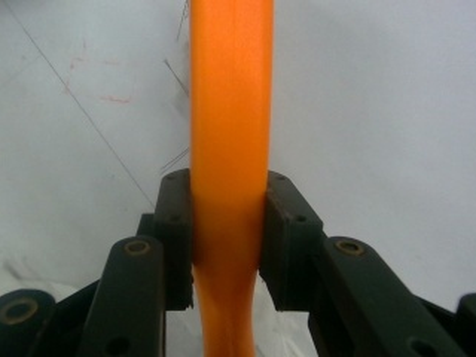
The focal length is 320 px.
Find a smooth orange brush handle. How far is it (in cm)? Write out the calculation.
Position in the image: (231, 23)
Opposite edges: (192, 178), (265, 178)
Span in the image = 265 - 192 = 73 px
Actual span ≈ 2.0 cm
Depth = focal length · actual span / span in the image = 320 · 2.0 / 73 = 8.8 cm
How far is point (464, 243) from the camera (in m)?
0.148
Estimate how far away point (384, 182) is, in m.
0.157
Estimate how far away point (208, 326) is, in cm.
10.1
